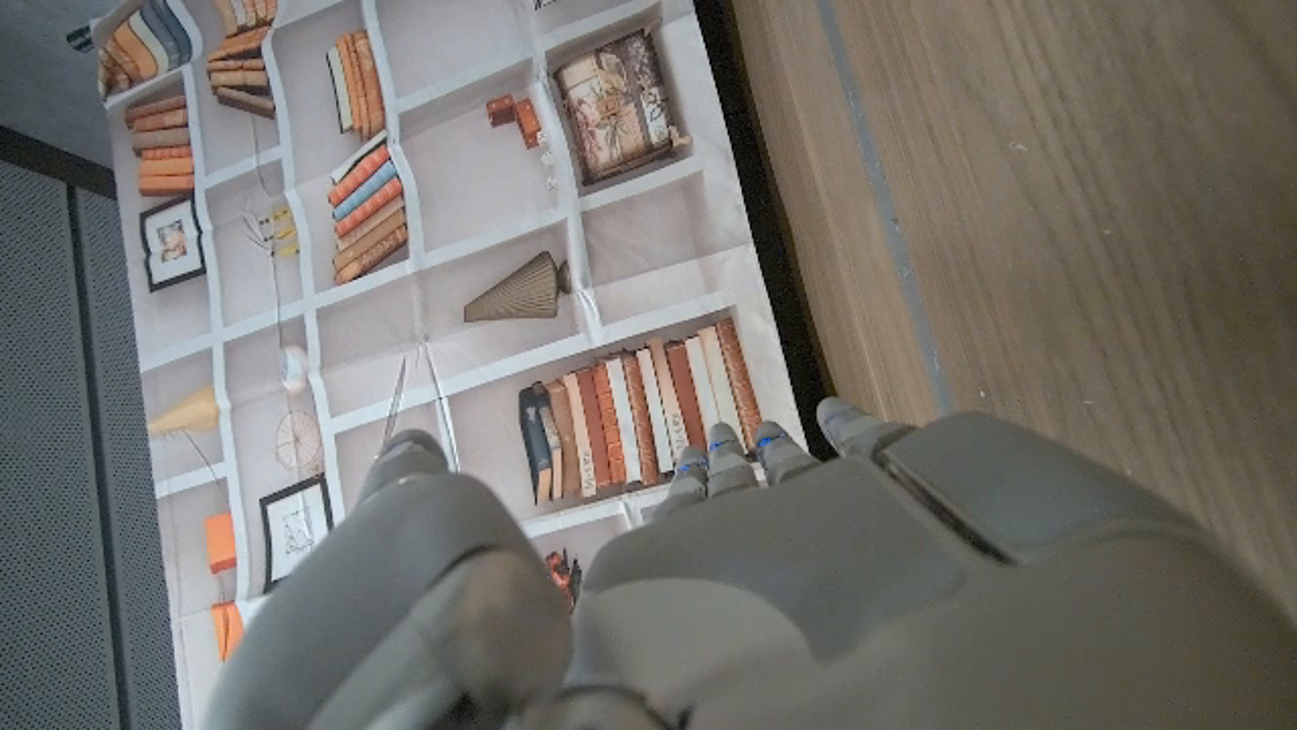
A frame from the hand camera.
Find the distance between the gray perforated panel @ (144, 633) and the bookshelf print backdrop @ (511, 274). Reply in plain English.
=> Looks like 122.8 centimetres.
